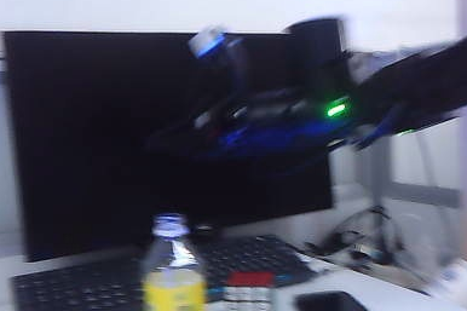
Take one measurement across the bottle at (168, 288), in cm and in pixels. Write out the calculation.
Physical span ≈ 6.2 cm
Edges: (144, 291), (204, 286)
Span in pixels = sqrt((204 - 144)^2 + (291 - 286)^2) = 60 px
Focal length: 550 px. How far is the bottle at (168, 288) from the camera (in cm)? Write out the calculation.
Distance = focal length * physical span / span in pixels = 550 * 6.2 / 60 = 56.8 cm
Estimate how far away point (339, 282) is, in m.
0.864
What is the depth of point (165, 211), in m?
0.889
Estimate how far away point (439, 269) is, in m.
0.971
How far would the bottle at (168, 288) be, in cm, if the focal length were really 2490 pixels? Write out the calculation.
Distance = focal length * physical span / span in pixels = 2490 * 6.2 / 60 = 257.3 cm
